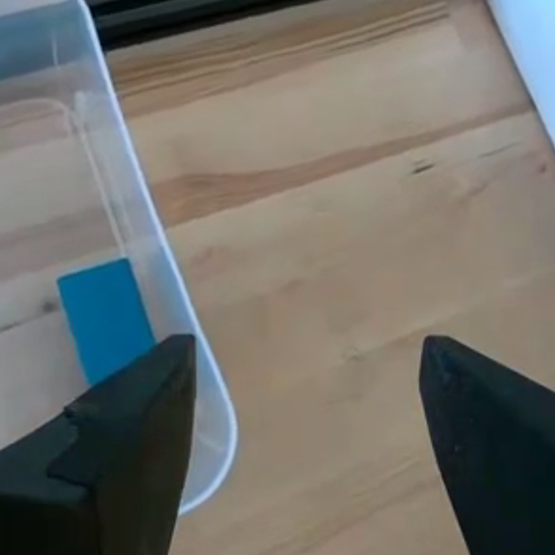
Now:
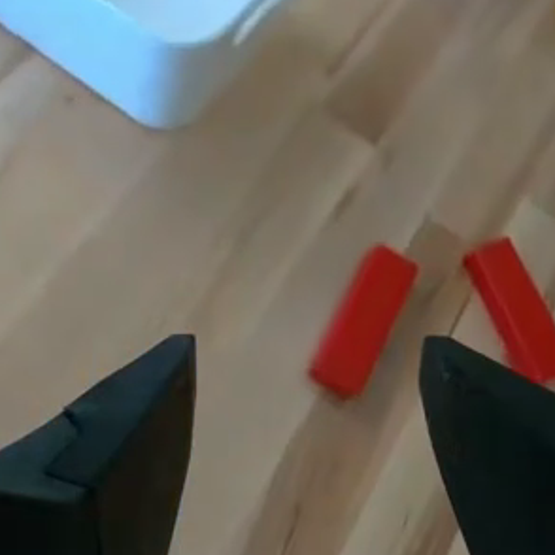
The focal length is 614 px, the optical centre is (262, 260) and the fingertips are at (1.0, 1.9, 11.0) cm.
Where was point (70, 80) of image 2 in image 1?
[552, 153]
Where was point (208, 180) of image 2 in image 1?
out of view
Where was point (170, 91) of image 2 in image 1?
out of view
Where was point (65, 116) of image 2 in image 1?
[531, 180]
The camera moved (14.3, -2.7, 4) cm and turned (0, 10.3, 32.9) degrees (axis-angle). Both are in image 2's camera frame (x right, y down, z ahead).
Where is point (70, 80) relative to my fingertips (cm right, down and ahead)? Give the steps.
Same point in image 1: (552, 153)
Lens distortion: small
With the camera's turn undone = (552, 153) rotated by (0, -10.3, -32.9) degrees = (335, 56)
Disparity in x = 335 - 70 = 265 px
Pixels from centre = 335 - 262 = 73 px
Depth = (focal length * move right - pixels from centre * move ahead) / disparity = (614 * 14.3 - 73 * 4) / 265 = (8780.2 - 292) / 265 = 8488.2 / 265 = 32.0 cm
Right of the camera: about -10.1 cm
Down from the camera: about -9.5 cm
Offset = (right, down, depth) - fingertips = (-10.1, -9.5, 32.0) - (1.0, 1.9, 11.0) = (-11.1, -11.4, 21.0) cm
Between the fingers? no
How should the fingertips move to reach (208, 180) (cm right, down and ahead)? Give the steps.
Same point in image 1: out of view, so can't triangulate
Depth: about 31.8 cm
Right of the camera = (x - centre x) * depth / focal length = (208 - 262) * 31.8 / 614 = -2.8 cm
Down from the camera = (y - centre y) * depth / focal length = (180 - 260) * 31.8 / 614 = -4.1 cm
Offset = (right, down, depth) - fingertips = (-2.8, -4.1, 31.8) - (1.0, 1.9, 11.0) = (-3.8, -6.0, 20.8) cm
Between the fingers? no
